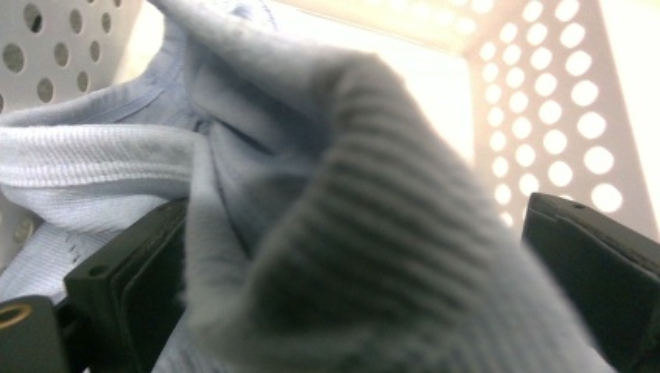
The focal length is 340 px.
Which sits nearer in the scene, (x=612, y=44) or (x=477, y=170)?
(x=612, y=44)

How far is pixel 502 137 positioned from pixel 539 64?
3.8 cm

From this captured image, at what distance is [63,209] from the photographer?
3.70 inches

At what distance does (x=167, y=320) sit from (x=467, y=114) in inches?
7.55

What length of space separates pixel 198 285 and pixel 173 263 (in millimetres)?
12

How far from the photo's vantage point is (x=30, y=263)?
9.7 cm

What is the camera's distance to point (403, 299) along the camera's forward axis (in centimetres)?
6.6

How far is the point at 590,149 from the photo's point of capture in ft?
0.430

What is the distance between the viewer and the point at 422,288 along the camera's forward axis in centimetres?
6.5

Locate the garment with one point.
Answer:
(351, 233)

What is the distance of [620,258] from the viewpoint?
64 mm

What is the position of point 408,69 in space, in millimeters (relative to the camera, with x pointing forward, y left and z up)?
(204, -47, 71)

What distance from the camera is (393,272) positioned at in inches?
2.65

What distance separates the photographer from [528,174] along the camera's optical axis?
0.156 meters

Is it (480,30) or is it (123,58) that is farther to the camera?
(480,30)

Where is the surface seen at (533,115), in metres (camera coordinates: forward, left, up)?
(0.160, -0.096, 0.034)

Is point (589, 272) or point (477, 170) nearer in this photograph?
point (589, 272)

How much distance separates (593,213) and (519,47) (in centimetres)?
13.0
